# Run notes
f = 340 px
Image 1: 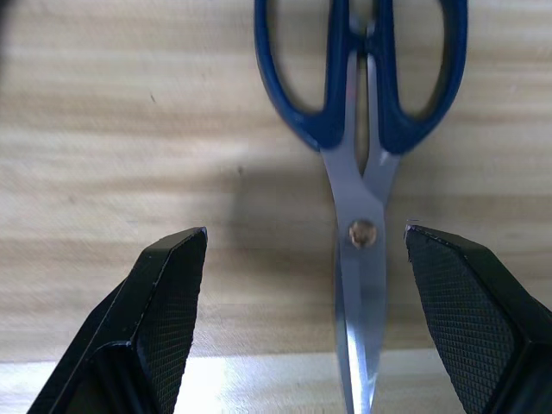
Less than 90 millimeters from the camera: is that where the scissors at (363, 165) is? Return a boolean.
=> false
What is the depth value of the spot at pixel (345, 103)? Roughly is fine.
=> roughly 129 millimeters
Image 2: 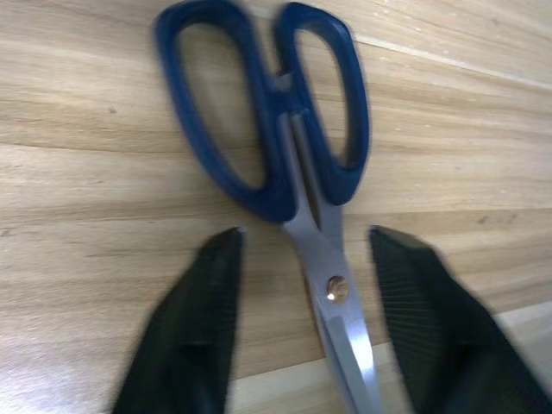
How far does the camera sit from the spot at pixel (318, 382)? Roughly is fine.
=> roughly 138 millimeters
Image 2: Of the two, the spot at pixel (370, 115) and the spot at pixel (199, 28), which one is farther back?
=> the spot at pixel (370, 115)
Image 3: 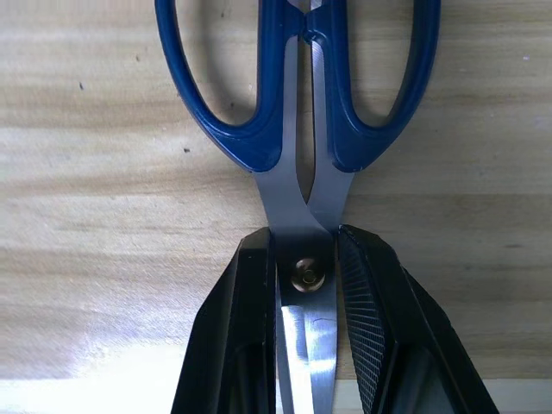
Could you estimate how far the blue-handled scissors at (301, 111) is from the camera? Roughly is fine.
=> roughly 97 millimeters
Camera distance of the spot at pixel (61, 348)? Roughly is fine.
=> roughly 110 millimeters
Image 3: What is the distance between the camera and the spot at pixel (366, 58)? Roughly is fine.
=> roughly 104 millimeters
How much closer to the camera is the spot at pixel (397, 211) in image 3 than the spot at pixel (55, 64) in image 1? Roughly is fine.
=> 26 millimeters
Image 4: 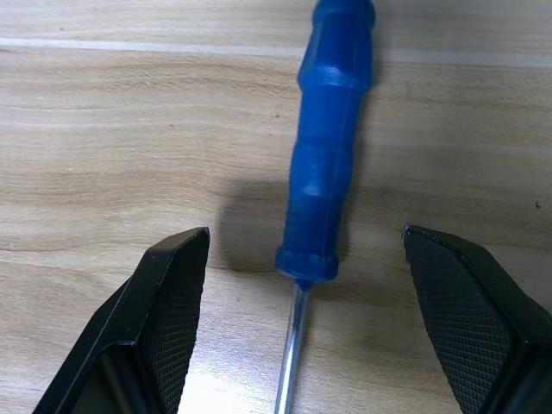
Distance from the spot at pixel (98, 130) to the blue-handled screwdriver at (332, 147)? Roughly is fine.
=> roughly 87 millimeters
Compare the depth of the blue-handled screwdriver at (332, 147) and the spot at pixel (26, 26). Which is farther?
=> the spot at pixel (26, 26)
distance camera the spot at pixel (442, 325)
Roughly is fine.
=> roughly 79 millimeters
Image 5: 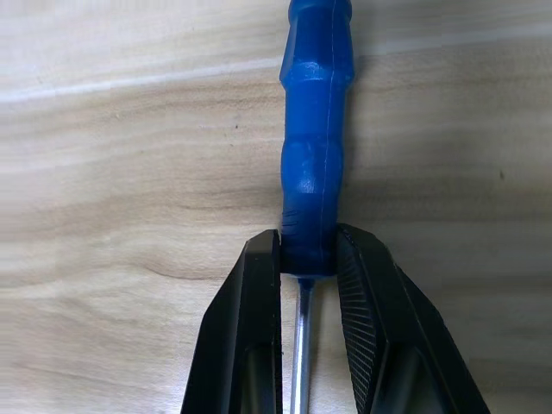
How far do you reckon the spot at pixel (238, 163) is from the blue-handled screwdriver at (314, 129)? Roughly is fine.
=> roughly 33 millimeters
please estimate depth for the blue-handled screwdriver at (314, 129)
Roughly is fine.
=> roughly 95 millimeters
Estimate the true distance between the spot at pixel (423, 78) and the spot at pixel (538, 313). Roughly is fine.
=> roughly 78 millimeters
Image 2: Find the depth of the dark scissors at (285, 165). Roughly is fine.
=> roughly 122 millimeters
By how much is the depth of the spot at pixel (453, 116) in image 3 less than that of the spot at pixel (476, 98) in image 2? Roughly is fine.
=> 90 millimeters
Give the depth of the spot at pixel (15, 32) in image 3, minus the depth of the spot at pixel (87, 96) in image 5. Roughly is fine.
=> -32 millimeters
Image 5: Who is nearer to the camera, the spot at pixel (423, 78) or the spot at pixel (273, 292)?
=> the spot at pixel (273, 292)
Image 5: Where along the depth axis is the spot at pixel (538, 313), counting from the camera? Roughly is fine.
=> roughly 93 millimeters
